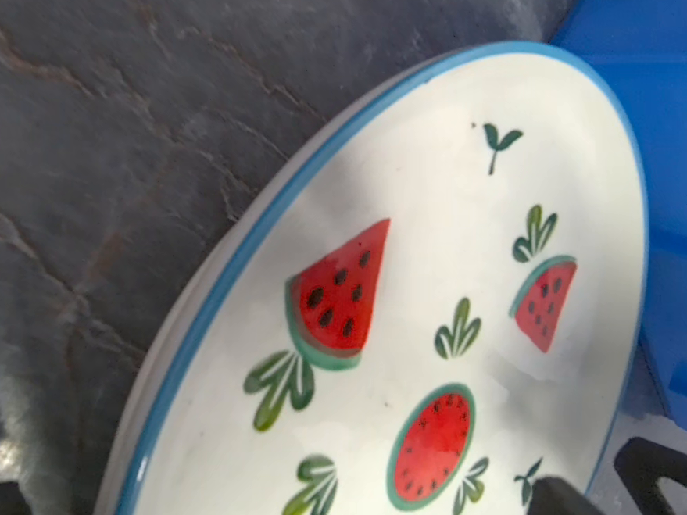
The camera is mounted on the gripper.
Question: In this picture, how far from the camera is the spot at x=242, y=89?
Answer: It's about 12.1 cm away.

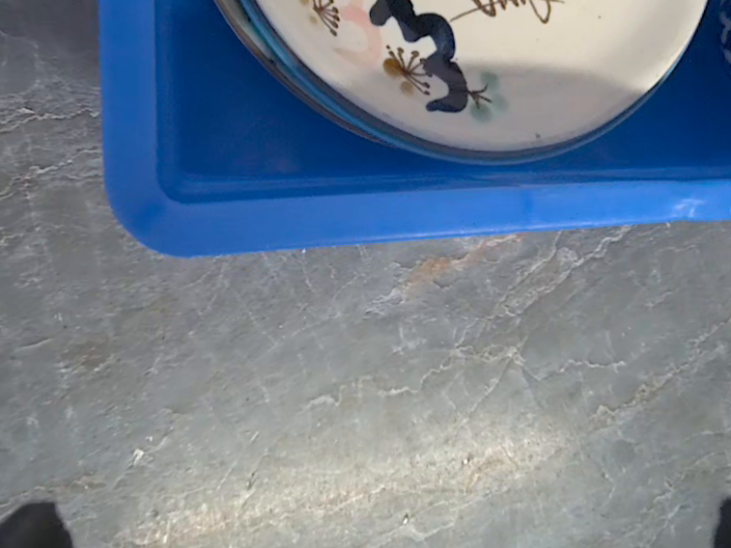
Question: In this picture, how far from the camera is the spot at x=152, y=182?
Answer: It's about 15.2 cm away.

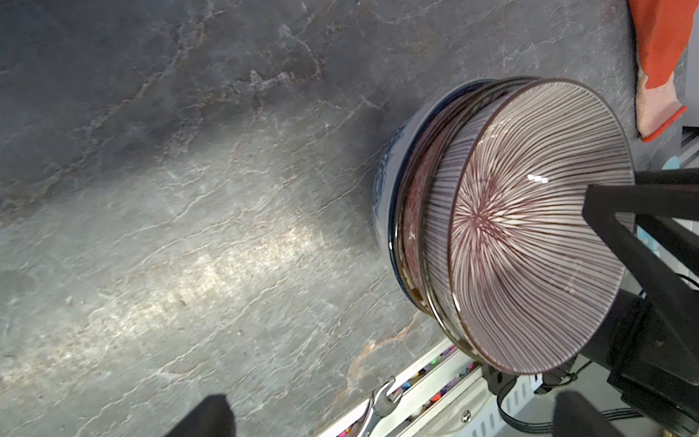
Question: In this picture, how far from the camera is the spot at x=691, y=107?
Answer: It's about 42.3 cm away.

